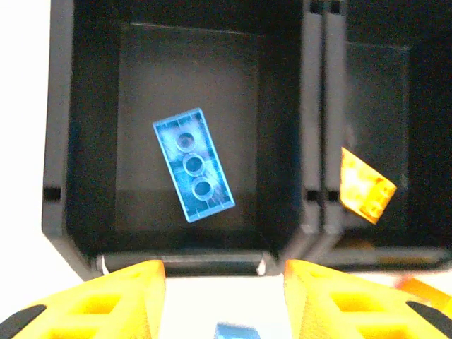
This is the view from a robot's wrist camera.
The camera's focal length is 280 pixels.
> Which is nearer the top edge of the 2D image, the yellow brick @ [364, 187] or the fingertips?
the yellow brick @ [364, 187]
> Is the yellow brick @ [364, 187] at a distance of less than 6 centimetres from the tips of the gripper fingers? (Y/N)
N
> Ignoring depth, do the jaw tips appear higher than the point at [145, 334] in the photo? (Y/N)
Y
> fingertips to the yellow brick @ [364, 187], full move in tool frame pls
right by 9.8 centimetres, then down by 2.2 centimetres, then forward by 9.8 centimetres
